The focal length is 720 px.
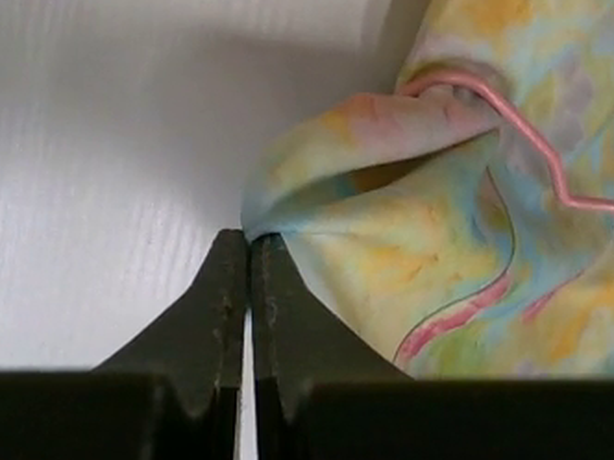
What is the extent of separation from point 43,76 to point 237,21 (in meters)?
0.05

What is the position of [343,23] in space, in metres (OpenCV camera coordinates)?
(0.011, -0.061, 0.207)

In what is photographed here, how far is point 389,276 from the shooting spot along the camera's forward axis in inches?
7.54

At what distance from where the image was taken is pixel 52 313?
0.669ft

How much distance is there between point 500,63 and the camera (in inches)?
7.78

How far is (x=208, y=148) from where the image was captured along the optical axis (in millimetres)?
204

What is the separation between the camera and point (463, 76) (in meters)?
0.19

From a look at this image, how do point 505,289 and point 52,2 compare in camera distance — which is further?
point 505,289

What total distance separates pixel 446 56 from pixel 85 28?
9.6 centimetres

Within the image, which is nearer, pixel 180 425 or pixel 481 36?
pixel 180 425

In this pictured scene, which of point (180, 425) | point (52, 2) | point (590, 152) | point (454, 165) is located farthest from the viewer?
point (590, 152)

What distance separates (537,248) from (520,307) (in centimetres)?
2.1

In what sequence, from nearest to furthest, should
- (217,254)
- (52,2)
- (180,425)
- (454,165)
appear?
(180,425), (217,254), (52,2), (454,165)

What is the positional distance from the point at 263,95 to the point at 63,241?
2.76 inches

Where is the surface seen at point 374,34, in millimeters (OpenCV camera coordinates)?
(20, -60, 213)

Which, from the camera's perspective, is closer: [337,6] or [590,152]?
[337,6]

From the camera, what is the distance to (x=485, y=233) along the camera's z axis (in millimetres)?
206

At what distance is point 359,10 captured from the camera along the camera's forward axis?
0.682ft

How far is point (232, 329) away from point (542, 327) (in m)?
0.18

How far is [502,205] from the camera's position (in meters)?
0.22

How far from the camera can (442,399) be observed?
0.03 meters

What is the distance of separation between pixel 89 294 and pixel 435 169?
104 millimetres

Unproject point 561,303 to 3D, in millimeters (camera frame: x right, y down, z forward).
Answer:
(86, 24, 252)
